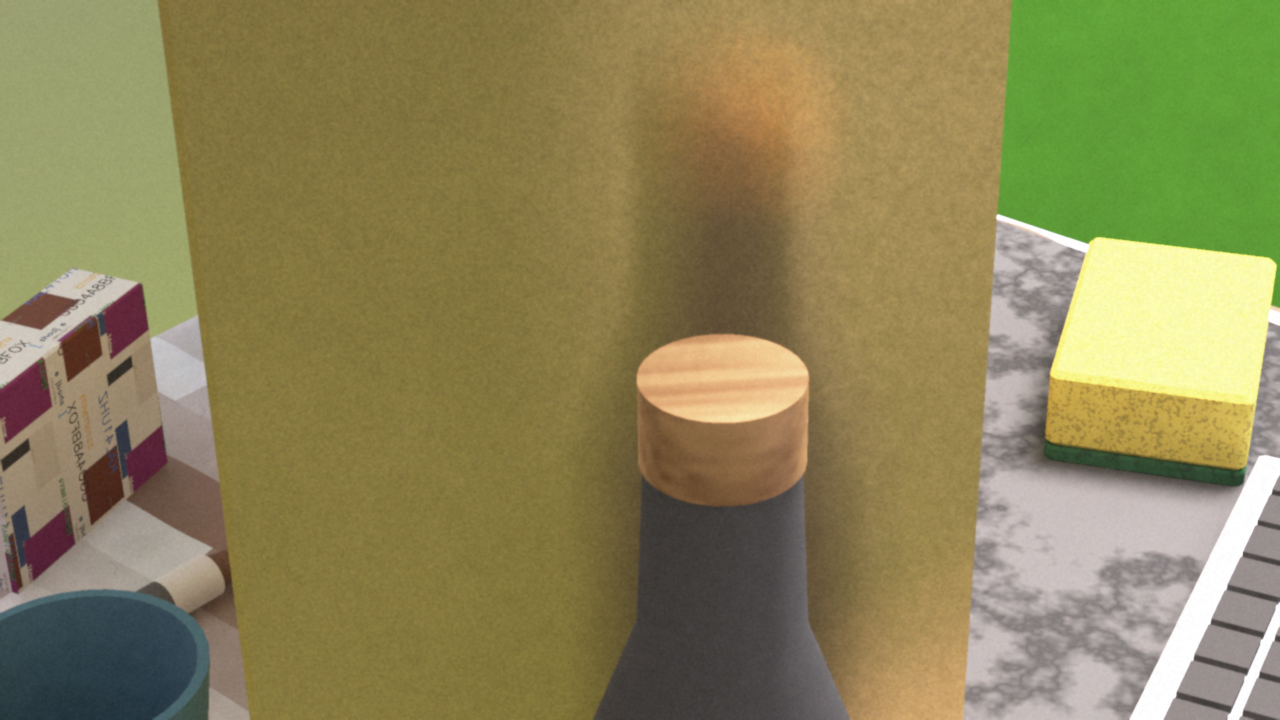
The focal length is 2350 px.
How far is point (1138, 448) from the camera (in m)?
0.790
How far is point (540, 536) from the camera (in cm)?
50.0
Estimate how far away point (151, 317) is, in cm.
218.1
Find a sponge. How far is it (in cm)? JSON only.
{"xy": [1161, 362], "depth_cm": 79.0}
